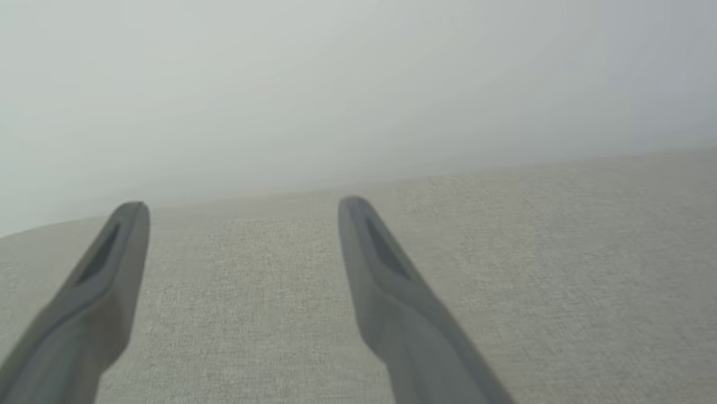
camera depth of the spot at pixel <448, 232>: 372 mm.
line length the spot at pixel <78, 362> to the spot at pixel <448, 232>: 323 mm.
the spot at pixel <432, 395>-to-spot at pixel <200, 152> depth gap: 547 mm.
